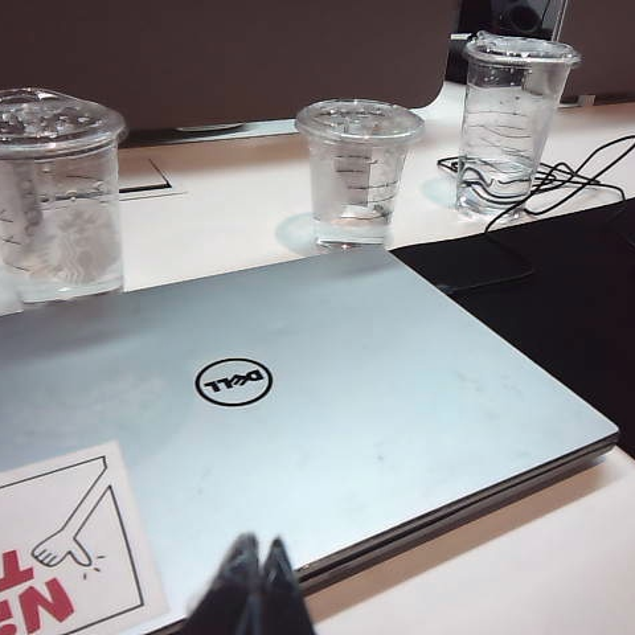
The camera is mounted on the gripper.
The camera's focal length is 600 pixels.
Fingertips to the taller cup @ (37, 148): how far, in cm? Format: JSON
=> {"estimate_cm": 28.6}
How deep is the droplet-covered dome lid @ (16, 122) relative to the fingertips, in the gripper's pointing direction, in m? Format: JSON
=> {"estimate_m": 0.278}
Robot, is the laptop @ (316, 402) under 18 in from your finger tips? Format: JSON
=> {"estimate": true}
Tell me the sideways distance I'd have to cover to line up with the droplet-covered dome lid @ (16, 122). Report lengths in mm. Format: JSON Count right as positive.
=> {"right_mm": -162}
